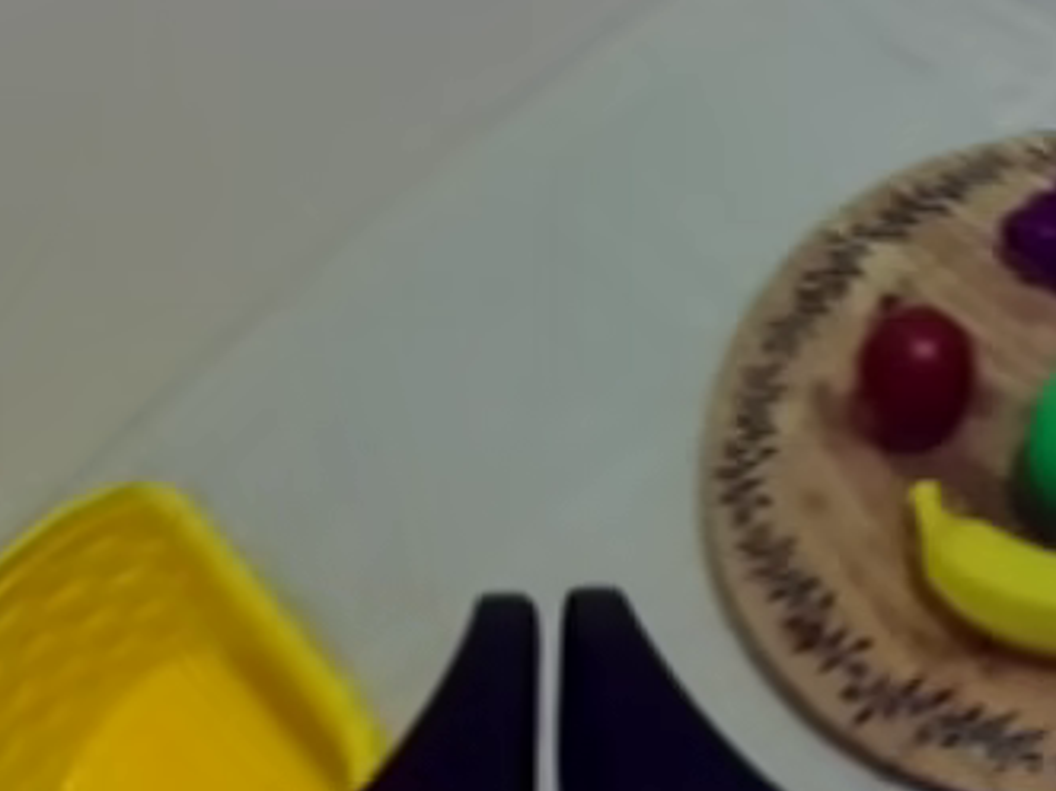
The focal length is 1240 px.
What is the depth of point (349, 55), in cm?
65.0
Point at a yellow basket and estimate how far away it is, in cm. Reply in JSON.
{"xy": [126, 738], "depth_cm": 54.5}
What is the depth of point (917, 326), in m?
0.490
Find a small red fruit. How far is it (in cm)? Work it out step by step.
Position in the image: (917, 365)
Edges: (915, 307), (915, 451)
Span in the image = 451 - 307 = 144 px
True span: about 6.0 cm
Distance = focal length * true span / span in the image = 1240 * 6.0 / 144 = 51.7 cm
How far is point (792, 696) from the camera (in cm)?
46.8
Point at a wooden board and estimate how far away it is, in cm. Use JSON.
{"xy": [1019, 731], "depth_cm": 41.7}
